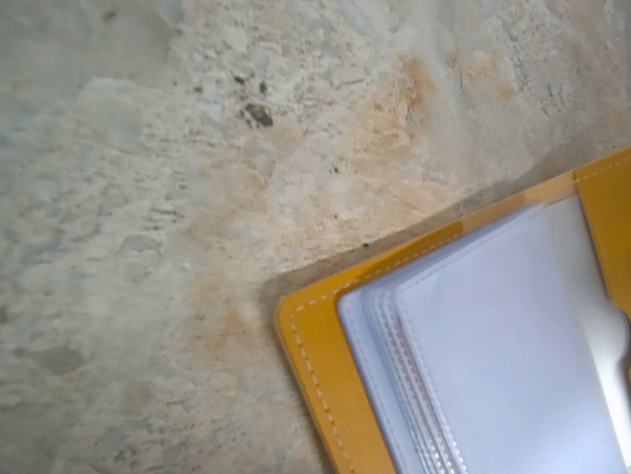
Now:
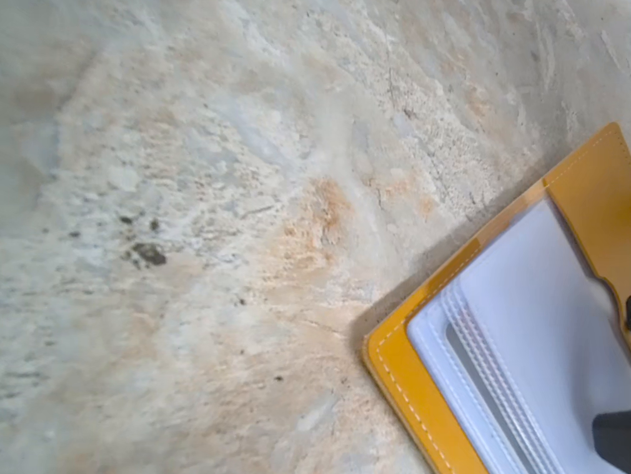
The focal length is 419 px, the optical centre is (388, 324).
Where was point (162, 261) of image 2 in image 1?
[270, 122]
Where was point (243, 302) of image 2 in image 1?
[337, 170]
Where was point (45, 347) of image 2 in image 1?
[180, 190]
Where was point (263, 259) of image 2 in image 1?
[355, 131]
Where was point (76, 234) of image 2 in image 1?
[199, 89]
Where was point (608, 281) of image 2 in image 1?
moved
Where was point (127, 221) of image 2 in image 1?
[240, 81]
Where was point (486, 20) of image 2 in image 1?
out of view
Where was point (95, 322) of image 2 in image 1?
[218, 173]
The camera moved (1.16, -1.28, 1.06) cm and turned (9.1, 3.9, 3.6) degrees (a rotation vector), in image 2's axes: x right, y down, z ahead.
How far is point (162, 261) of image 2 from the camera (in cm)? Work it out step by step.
Same point in image 1: (270, 122)
Lens distortion: small, but non-square pixels can throw off triangulation
Estimated depth: about 8.7 cm
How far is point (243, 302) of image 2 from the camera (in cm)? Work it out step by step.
Same point in image 1: (337, 170)
Lens distortion: small, but non-square pixels can throw off triangulation
Estimated depth: about 9.4 cm
